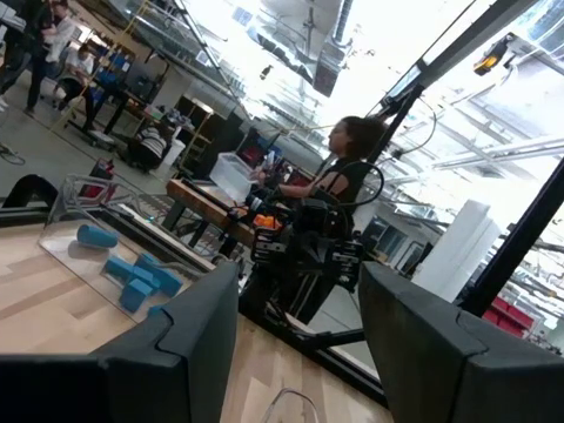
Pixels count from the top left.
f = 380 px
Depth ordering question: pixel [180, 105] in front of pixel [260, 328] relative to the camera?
no

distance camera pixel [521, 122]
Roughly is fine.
Roughly 3.9 m from the viewpoint.

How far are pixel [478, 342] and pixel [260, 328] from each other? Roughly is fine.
Looks like 0.7 m.

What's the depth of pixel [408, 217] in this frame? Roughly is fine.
The depth is 4.8 m.

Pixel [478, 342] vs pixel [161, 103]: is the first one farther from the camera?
no

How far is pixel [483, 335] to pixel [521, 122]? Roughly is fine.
It comes to 4.6 m.

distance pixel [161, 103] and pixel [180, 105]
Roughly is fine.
Roughly 0.3 m.

